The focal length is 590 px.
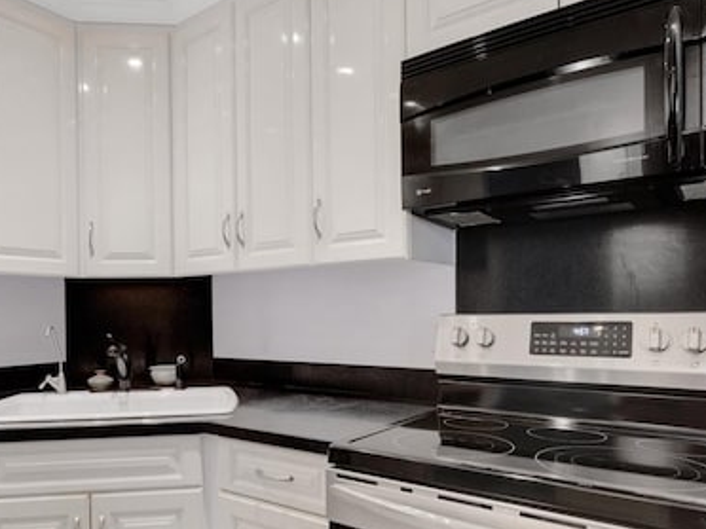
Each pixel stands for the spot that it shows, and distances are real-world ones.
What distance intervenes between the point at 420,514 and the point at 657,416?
2.15ft

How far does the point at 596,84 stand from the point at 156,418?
1.38m

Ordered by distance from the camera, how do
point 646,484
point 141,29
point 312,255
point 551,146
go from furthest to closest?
point 141,29 > point 312,255 > point 551,146 > point 646,484

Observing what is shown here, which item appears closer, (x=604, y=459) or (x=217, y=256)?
(x=604, y=459)

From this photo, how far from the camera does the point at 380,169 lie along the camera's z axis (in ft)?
5.53

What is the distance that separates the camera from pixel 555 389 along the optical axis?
5.15 ft

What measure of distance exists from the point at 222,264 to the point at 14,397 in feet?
2.97

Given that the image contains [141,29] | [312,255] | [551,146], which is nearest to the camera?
[551,146]

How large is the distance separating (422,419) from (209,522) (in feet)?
2.23

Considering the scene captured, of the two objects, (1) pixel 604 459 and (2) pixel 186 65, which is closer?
(1) pixel 604 459

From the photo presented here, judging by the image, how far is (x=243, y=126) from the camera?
1975 mm

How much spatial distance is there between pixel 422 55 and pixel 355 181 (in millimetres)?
364

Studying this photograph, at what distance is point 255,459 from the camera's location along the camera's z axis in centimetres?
154

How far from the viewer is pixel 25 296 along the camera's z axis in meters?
2.22

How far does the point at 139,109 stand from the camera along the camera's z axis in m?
2.13

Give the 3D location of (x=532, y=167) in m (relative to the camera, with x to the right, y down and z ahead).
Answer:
(0.39, -0.21, 1.42)

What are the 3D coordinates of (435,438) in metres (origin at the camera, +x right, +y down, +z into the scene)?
(0.19, 0.41, 1.38)

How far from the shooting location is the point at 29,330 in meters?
2.22

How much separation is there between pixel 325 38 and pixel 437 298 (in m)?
0.86

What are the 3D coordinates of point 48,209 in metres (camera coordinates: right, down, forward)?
(-1.07, -0.19, 1.96)

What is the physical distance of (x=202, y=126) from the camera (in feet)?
6.83

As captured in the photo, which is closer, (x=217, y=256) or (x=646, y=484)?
(x=646, y=484)

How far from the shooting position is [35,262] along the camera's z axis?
75.5 inches
